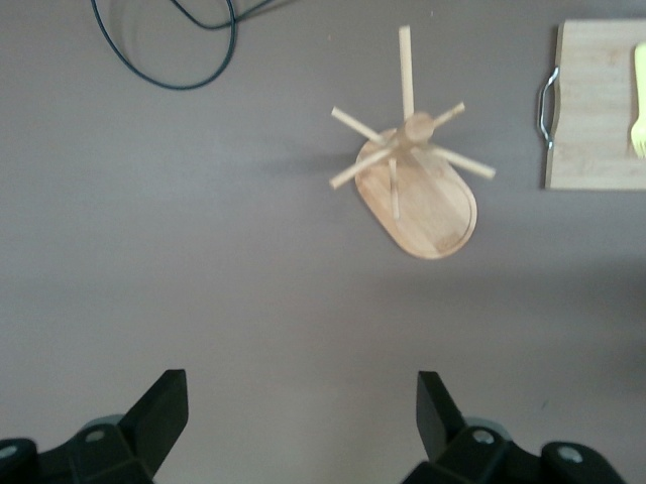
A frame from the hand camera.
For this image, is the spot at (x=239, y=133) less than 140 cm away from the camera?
yes
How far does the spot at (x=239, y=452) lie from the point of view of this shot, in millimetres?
683 mm
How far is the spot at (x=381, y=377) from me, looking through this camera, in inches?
25.8 in
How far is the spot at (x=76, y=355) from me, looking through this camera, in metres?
0.671 m
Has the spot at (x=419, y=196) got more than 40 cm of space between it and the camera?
yes
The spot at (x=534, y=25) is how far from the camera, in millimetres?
574 mm
